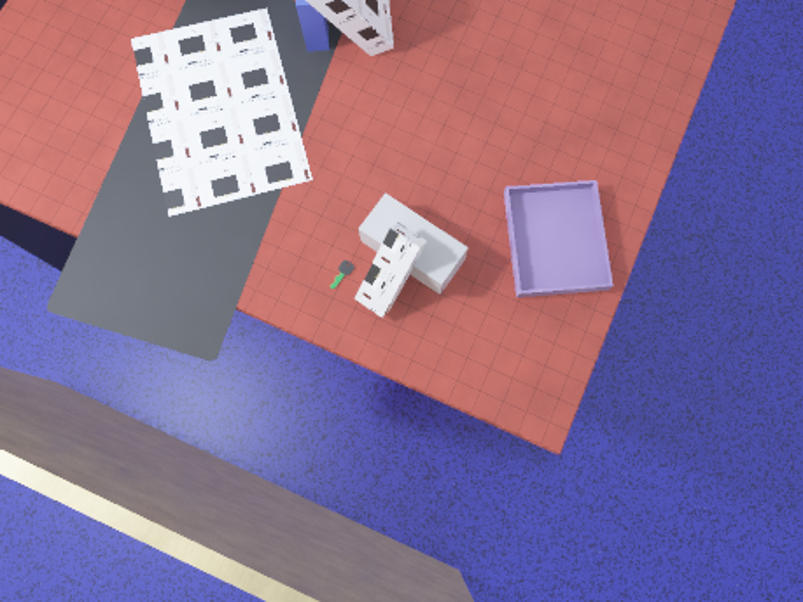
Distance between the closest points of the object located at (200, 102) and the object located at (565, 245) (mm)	281 millimeters
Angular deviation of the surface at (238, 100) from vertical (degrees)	90°
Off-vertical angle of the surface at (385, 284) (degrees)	45°
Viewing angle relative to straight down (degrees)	13°
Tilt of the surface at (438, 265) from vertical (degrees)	90°
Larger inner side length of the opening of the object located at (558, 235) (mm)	151 millimeters
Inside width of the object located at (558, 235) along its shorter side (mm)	126 millimeters
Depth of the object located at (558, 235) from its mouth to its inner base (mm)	20 millimeters
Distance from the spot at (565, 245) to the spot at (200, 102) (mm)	583 millimeters
